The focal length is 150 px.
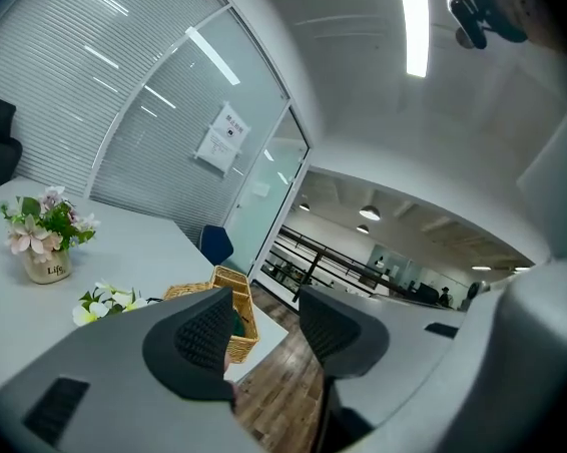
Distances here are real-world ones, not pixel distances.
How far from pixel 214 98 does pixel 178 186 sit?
0.678 m

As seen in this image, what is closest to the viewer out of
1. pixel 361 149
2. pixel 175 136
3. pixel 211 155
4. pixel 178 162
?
pixel 175 136

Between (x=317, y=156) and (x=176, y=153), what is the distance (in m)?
2.162

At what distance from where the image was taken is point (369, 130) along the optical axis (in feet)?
6.889

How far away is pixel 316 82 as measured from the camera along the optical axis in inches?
63.22

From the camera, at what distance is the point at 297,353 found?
1302 millimetres

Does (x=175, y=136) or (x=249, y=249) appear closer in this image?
(x=175, y=136)

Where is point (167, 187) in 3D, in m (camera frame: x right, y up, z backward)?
(-0.755, 0.246, -0.806)

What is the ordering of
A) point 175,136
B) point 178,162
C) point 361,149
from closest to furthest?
point 175,136 → point 178,162 → point 361,149

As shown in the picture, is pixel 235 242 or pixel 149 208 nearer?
pixel 149 208

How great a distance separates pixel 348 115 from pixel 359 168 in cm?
115.4

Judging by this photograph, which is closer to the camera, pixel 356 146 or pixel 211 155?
pixel 211 155

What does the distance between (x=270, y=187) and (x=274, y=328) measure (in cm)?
210.3

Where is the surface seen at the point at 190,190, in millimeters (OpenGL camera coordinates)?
(-670, 254, -959)

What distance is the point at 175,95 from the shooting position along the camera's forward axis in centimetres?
57.2

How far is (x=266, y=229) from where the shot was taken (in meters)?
2.290

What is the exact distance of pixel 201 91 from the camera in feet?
2.236

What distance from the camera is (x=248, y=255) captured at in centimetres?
232.9

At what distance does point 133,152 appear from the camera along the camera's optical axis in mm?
542

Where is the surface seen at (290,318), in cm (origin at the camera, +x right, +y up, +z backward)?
(10.5, -123.7, -189.6)

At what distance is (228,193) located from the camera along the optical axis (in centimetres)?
128.4

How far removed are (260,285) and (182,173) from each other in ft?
6.633

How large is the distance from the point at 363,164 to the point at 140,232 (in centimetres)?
260.2
